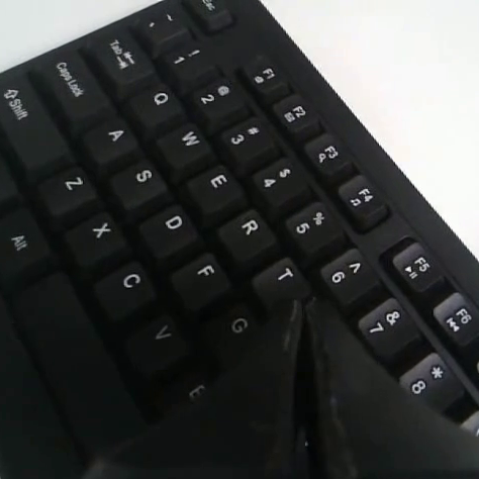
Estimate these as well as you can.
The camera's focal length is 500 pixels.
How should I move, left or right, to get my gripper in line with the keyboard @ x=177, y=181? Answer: Left.
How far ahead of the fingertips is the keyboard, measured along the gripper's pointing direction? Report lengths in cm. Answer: Around 5.4 cm.
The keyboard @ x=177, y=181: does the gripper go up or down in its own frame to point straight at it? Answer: Up.
